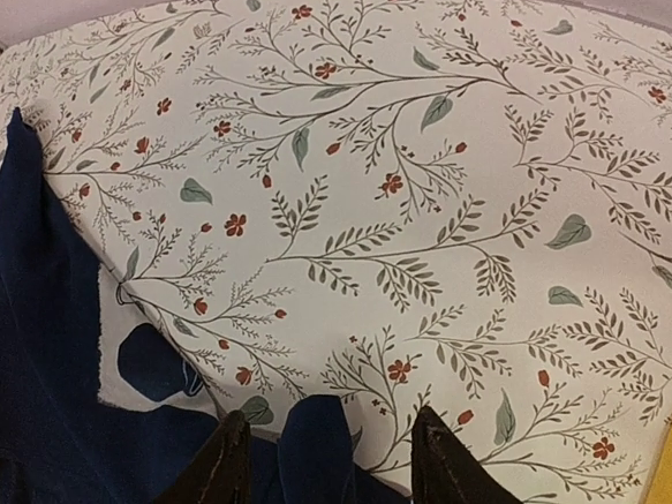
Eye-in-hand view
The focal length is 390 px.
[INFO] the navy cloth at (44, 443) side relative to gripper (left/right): Left.
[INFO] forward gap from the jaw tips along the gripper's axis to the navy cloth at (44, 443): 8.5 centimeters.
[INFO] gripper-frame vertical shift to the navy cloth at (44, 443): Down: 20.0 centimeters.
